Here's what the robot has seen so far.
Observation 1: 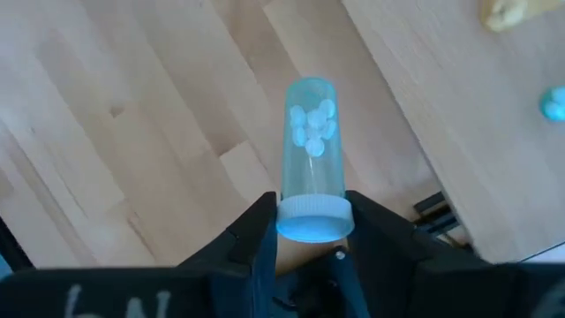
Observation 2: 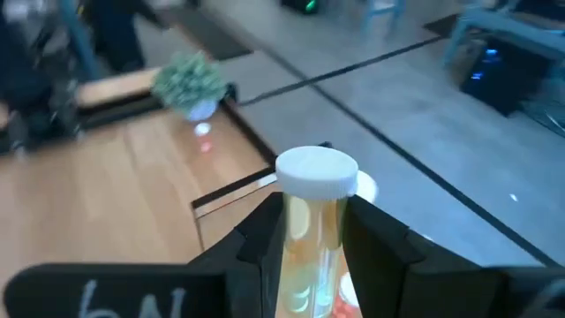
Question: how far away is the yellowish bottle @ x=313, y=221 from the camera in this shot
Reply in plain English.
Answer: It's about 9.2 cm away.

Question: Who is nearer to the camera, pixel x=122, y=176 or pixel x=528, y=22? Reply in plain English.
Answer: Closer: pixel x=122, y=176

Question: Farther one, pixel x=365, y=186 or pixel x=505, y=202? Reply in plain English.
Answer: The farther one is pixel x=505, y=202.

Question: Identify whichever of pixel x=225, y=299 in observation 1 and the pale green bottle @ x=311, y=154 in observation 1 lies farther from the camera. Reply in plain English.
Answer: Probably the pale green bottle @ x=311, y=154 in observation 1.

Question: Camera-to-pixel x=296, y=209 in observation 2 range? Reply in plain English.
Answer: I'd say 9.2 cm.

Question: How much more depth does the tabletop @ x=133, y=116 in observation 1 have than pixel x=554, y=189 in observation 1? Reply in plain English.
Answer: Depth difference is 18.2 cm.

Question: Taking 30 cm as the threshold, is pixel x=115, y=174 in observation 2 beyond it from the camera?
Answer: Yes.

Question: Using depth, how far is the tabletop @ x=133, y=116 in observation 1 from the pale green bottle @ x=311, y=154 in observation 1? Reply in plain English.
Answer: Approximately 33.6 cm.

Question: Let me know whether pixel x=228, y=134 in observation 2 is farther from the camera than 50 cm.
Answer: Yes.

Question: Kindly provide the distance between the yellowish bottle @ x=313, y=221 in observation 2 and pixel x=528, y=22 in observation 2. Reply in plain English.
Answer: Approximately 319.1 cm.

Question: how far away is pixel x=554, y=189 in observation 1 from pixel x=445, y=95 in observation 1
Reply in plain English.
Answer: Just about 9.2 cm.

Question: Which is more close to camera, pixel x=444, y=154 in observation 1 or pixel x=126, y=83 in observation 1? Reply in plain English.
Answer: Pixel x=444, y=154 in observation 1, it seems.

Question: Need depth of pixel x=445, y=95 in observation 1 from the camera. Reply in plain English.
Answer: The depth is 18.2 cm.

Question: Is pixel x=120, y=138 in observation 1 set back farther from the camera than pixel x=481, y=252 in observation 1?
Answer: Yes.

